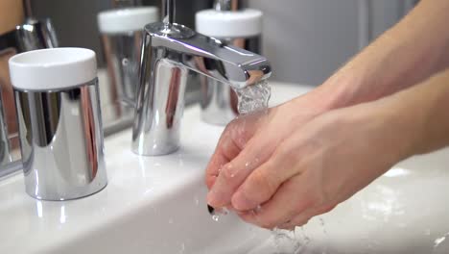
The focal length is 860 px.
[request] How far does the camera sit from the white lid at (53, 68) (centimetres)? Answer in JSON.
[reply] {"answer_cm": 71.0}
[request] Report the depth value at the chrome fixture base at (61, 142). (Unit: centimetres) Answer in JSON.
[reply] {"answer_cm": 73.8}
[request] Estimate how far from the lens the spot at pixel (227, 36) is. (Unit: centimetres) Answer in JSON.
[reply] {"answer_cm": 91.5}
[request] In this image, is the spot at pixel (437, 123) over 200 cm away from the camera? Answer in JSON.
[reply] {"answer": false}
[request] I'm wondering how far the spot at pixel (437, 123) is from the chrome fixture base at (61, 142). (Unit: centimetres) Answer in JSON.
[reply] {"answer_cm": 31.5}
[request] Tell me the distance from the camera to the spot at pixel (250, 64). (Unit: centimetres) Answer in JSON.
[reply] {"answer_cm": 72.7}
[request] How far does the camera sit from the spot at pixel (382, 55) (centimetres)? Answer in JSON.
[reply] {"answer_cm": 78.1}
